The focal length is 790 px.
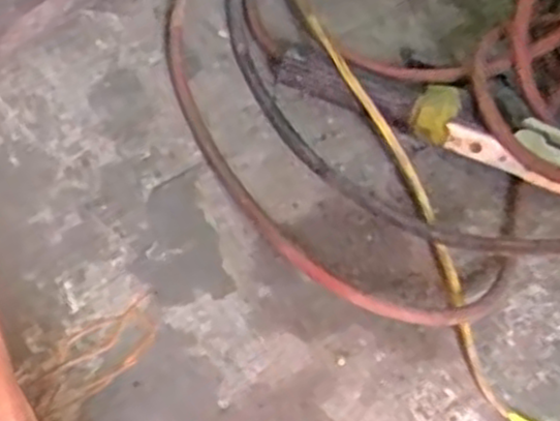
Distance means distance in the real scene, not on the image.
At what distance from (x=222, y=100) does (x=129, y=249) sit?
0.142 metres

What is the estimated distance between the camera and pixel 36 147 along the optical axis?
0.561 meters

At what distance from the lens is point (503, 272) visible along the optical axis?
52.2cm

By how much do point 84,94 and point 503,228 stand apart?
1.039 ft

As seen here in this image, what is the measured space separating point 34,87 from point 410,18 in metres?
0.299

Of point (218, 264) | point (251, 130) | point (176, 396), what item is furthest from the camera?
point (251, 130)

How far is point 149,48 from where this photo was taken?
2.003 feet

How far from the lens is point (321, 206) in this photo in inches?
21.67

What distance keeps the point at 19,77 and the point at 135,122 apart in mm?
99

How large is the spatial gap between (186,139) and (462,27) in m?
0.249

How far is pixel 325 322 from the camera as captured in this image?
0.508 m

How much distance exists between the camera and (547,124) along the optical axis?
22.17 inches

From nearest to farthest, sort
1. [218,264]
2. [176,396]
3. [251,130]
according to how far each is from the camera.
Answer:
[176,396], [218,264], [251,130]

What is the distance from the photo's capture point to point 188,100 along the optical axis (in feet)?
1.932

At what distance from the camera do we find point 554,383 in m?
0.501

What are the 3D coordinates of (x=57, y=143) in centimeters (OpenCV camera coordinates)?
(-15.9, -4.8, 56.4)

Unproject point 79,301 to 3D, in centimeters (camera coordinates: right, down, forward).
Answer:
(-12.8, 5.8, 50.2)

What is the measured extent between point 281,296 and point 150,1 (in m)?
0.272

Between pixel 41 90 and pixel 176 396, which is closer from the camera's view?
pixel 176 396

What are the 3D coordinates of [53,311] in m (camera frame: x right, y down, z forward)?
(-0.143, 0.064, 0.497)

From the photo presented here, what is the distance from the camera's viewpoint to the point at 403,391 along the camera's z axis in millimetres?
490

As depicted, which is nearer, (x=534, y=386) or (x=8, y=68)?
(x=534, y=386)
